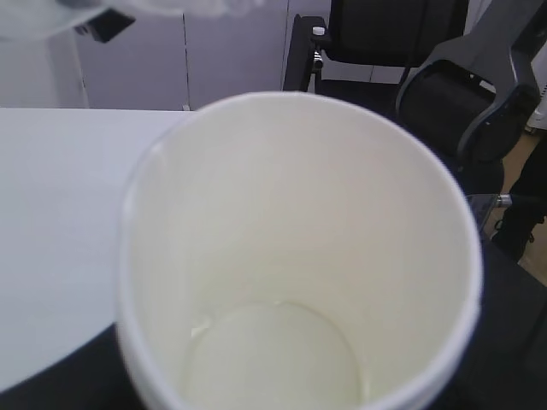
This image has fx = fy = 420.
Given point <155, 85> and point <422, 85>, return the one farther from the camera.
Point <155, 85>
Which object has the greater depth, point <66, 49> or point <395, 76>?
Point <395, 76>
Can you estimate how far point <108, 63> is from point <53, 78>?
~0.30 metres
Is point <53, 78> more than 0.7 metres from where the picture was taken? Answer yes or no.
Yes
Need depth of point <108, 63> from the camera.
~1.65 metres
